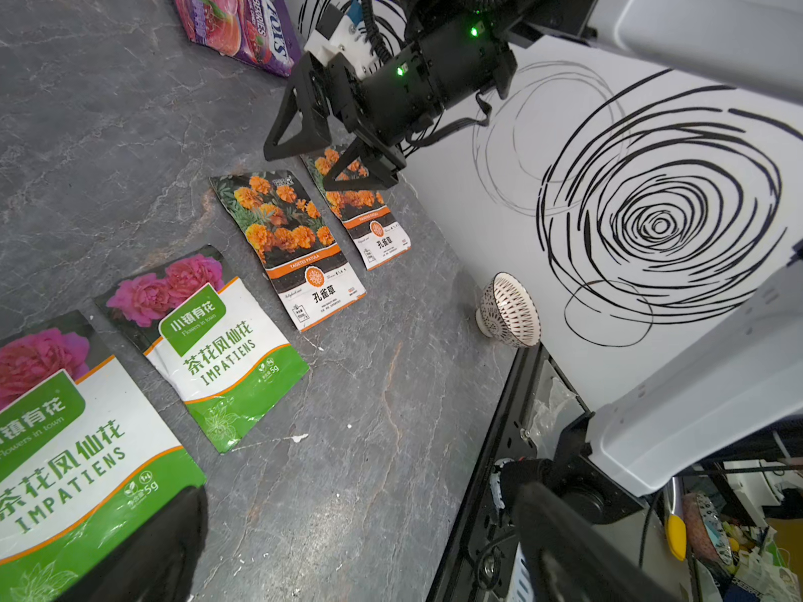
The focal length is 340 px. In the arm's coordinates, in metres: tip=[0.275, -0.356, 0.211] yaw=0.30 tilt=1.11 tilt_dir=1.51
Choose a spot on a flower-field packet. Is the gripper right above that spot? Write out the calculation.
Flower-field packet: pixel (30, 446)
Where the gripper would land: (192, 506)
Offset right in the picture: about -0.098 m
Offset up in the picture: about 0.028 m
Picture right, in the arm's axes = (cos(yaw), sin(yaw)) = (cos(0.30), sin(0.30)) = (0.955, 0.296)
Picture up, in the arm's axes = (-sin(yaw), cos(yaw)) = (-0.296, 0.955)
Move = offset right * picture right + offset up * picture up = -0.098 * (0.955, 0.296) + 0.028 * (-0.296, 0.955) = (-0.102, -0.002) m
Target = tip + move = (0.275, -0.356) + (-0.102, -0.002) = (0.173, -0.358) m
Distance to move = sqrt((-0.102)^2 + (-0.002)^2) = 0.102 m
Lined up (within 0.02 m)? 0.102 >= 0.02, so no
